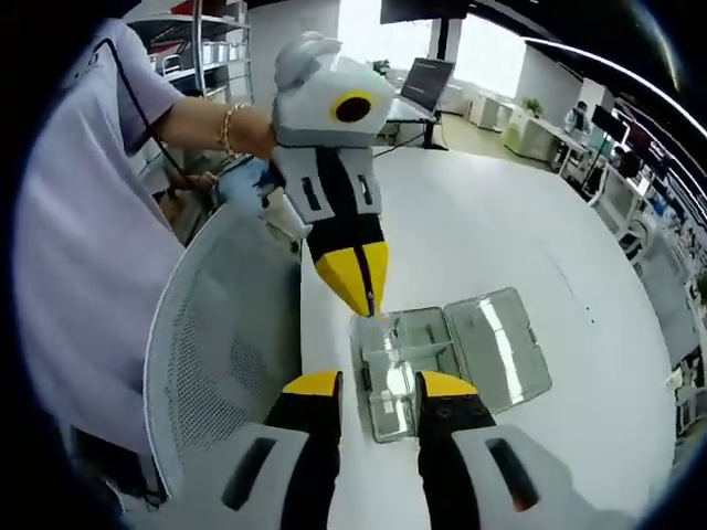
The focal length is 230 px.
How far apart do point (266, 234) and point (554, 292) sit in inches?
22.91

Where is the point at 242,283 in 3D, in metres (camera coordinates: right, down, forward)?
(-0.172, 0.019, 0.279)

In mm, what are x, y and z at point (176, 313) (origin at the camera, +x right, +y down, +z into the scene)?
(-201, 45, 175)

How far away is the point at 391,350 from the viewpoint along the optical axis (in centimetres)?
26.8

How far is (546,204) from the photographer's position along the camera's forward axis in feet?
2.073

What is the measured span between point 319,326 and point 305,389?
25.0cm

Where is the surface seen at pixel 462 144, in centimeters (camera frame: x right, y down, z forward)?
(131.8, -179.9, 282.0)

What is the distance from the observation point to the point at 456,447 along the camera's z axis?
49 mm

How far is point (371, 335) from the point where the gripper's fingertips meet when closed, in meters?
0.160

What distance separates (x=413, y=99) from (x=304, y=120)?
3.052 feet

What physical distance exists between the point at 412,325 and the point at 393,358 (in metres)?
0.059

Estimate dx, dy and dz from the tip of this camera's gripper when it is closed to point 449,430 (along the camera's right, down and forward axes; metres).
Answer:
(0.015, -0.002, -0.067)

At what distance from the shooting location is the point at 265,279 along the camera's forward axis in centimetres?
32.3

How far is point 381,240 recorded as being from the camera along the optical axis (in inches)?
6.39

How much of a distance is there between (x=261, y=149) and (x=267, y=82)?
4203 millimetres

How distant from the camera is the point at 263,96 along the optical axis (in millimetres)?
2823

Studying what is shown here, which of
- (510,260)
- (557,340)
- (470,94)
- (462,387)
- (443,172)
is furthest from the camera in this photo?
(470,94)

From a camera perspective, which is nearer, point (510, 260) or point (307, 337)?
point (307, 337)

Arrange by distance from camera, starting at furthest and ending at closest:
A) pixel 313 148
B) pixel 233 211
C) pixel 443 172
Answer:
pixel 443 172 > pixel 233 211 > pixel 313 148

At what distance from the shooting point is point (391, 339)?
28.7cm

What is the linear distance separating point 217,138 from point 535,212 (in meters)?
0.790

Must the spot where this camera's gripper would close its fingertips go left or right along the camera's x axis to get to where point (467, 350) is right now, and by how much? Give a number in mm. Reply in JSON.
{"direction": "right", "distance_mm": 119}

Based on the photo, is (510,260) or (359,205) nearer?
(359,205)

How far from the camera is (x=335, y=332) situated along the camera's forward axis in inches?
12.77

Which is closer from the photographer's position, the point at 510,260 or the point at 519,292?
the point at 519,292

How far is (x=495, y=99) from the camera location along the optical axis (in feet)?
10.376

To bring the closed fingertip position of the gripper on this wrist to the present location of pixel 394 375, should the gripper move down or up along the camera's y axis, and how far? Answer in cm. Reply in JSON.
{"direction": "down", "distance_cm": 6.9}
